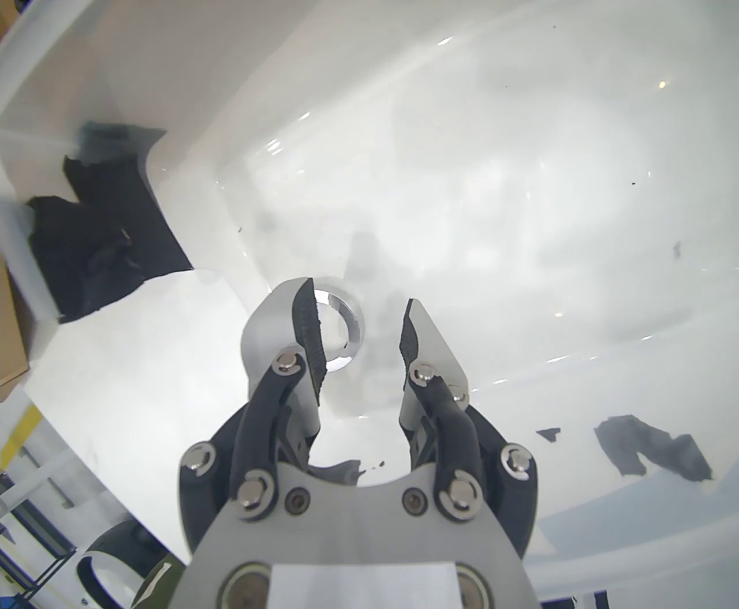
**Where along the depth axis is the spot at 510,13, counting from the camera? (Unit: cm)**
10.8 centimetres

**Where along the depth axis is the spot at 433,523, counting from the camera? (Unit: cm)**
5.4 centimetres

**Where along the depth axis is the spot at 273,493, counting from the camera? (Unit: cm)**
5.6 centimetres

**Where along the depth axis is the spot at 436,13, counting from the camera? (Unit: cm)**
11.3 centimetres

